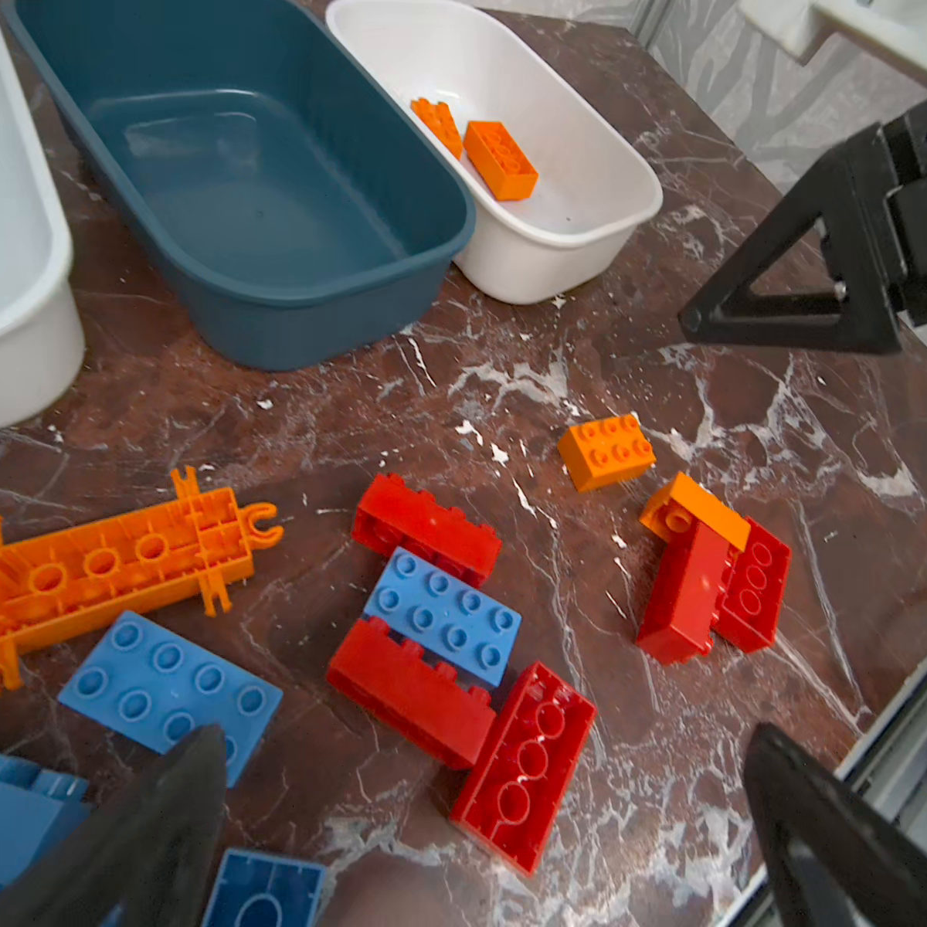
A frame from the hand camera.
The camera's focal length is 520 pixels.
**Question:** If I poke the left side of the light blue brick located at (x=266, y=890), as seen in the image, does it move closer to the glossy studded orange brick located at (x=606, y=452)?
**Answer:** Yes.

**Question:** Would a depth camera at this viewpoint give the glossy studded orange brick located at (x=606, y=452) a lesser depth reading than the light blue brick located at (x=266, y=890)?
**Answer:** No.

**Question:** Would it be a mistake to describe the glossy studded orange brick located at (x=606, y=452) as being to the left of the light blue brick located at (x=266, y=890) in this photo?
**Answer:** Yes.

